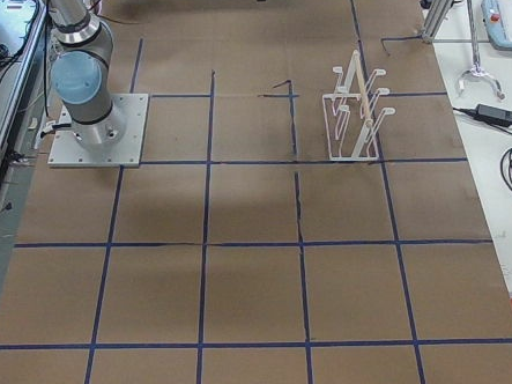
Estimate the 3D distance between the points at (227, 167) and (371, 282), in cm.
47.6
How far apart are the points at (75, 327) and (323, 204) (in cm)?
66.3
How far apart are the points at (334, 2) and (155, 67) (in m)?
0.673
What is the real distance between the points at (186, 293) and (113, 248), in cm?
22.2
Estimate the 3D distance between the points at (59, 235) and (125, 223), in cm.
16.4
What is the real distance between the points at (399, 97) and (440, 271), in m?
0.540
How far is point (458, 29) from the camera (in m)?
1.538
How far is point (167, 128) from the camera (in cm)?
124.2
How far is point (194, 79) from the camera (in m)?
1.334
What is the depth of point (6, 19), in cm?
243.7
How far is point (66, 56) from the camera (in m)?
1.044
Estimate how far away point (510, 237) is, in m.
1.144
